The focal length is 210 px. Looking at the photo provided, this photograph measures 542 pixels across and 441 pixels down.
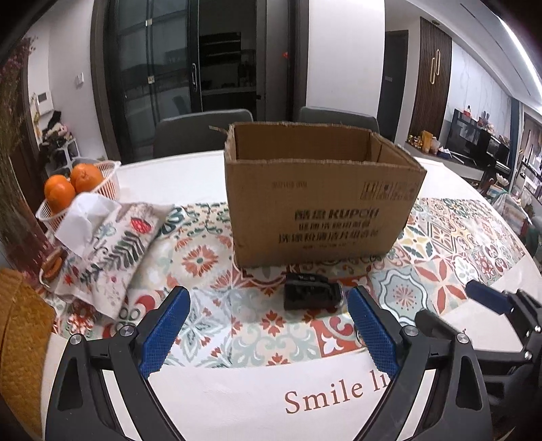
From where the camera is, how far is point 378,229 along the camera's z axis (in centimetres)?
24.2

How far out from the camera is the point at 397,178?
0.190m

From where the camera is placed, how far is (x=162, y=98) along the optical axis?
113.7 cm

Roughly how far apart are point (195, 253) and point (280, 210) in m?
0.153

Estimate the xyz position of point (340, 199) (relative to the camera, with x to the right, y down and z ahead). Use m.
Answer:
(0.075, -0.032, 0.204)

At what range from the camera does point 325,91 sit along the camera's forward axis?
3.768 ft

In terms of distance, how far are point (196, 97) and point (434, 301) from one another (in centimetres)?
158.0

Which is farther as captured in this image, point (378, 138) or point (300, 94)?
point (300, 94)

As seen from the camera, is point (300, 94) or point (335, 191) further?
point (300, 94)

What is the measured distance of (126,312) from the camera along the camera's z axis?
0.688ft

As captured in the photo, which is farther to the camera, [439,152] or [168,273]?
[439,152]

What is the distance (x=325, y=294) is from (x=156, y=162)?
2.004 ft

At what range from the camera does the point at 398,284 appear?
0.246 metres

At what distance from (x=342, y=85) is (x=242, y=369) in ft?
5.168

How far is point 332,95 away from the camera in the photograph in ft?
3.837

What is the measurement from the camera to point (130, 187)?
0.450 meters

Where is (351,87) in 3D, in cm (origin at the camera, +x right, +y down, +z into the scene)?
(58.0, -100.6, 112.6)
